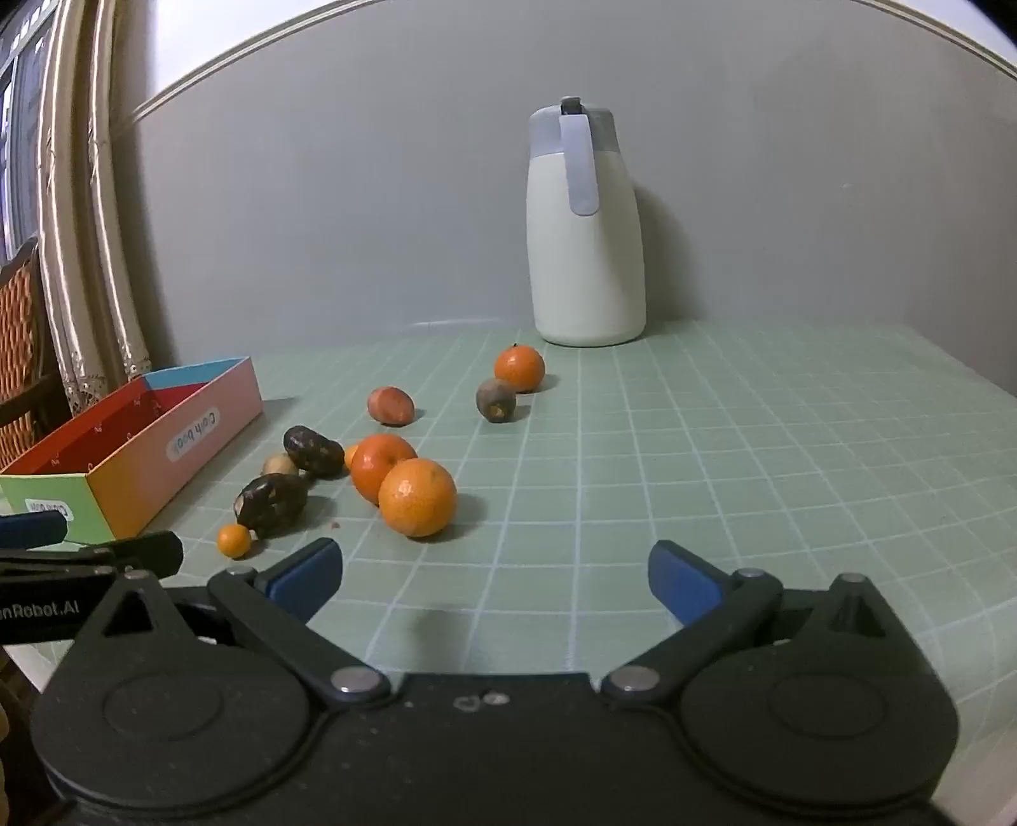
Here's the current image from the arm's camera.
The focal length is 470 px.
Suppose a depth sensor's output is colored so far things are bright and near things are dark. Which of the grey lid or the orange at (x=418, y=492) shows up brighter? -> The grey lid.
If a portrait-mode effect kept the foreground crisp and blurred the background, which of the grey lid or the orange at (x=418, y=492) would end up blurrier? -> The grey lid.
